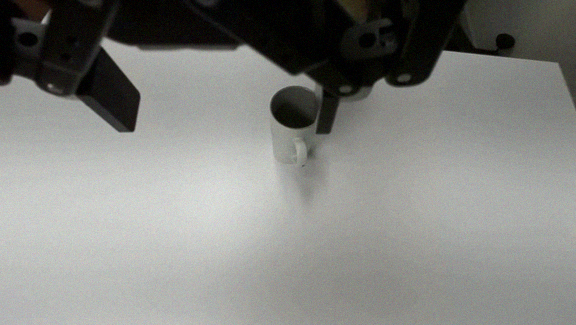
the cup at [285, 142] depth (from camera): 0.524 m
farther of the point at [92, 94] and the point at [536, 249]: the point at [536, 249]
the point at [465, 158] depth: 0.637 m
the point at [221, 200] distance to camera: 0.570 m
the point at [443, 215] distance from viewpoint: 0.576 m
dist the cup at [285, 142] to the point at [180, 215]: 0.216 m
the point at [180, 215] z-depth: 0.555 m
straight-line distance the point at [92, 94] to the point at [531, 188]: 0.721 m
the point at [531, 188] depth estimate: 0.612 m
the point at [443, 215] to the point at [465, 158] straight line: 0.137 m
